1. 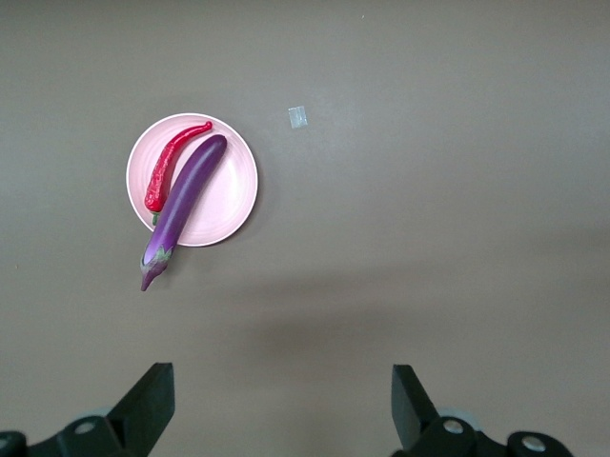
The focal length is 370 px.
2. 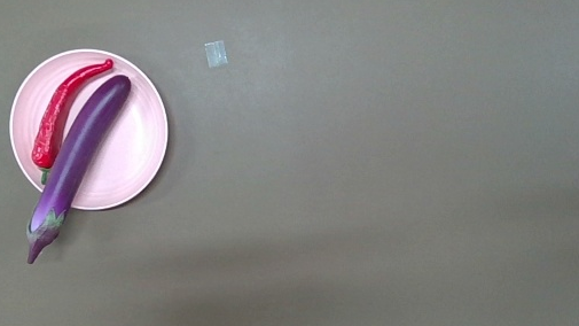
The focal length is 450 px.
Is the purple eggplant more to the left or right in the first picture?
Left
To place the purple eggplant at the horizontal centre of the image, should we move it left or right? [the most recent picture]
Right
